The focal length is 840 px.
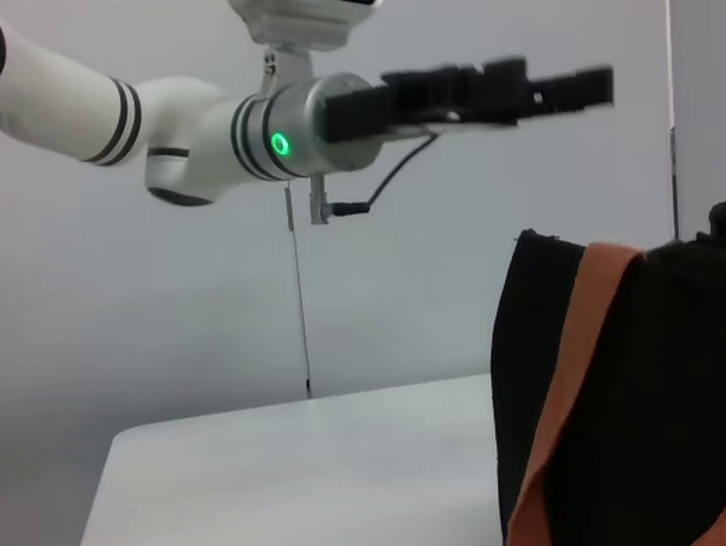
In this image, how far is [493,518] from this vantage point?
1.925 ft

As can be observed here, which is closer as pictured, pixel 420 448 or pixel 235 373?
pixel 420 448

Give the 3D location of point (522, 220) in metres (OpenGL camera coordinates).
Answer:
(0.160, 0.053, -0.851)

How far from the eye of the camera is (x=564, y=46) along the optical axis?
32.34 inches

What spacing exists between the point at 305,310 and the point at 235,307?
0.07 m

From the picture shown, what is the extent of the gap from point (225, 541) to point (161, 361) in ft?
0.89

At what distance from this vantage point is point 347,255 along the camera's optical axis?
0.82m

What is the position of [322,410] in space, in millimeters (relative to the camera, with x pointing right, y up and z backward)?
(-40, -135, -830)

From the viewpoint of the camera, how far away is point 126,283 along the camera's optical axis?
80.0 cm

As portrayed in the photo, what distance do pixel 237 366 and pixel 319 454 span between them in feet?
0.50

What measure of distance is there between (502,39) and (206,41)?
0.28 meters

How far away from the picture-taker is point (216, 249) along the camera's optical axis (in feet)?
2.64

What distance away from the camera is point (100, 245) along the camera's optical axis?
789 millimetres

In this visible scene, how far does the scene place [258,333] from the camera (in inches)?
32.63

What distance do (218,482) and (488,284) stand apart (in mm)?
336

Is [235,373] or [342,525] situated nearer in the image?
[342,525]

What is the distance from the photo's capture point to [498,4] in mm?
803

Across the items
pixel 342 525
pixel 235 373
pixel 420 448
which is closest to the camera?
pixel 342 525

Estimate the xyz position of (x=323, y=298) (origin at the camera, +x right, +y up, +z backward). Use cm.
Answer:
(-3.8, -2.5, -83.0)

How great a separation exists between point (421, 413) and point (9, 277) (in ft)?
1.32

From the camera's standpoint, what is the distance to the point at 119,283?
0.80 meters

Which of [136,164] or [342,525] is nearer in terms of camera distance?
[342,525]

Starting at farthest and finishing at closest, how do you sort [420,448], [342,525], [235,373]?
[235,373] > [420,448] > [342,525]
